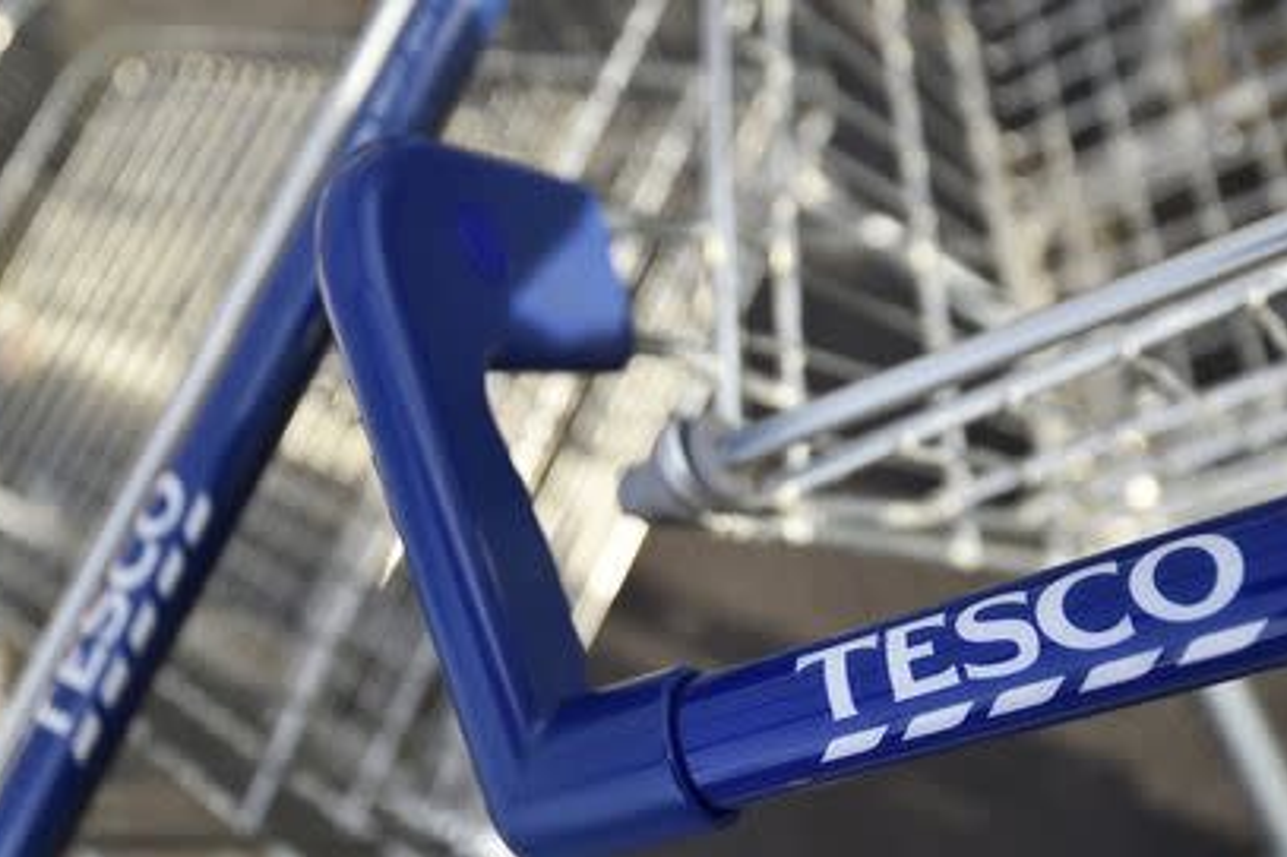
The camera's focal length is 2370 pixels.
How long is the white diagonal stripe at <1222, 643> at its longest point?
~0.6 inches
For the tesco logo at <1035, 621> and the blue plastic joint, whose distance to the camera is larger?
The blue plastic joint
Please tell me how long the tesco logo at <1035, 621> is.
~3.1 inches
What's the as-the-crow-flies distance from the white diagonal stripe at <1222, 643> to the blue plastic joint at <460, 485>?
~6.1 inches
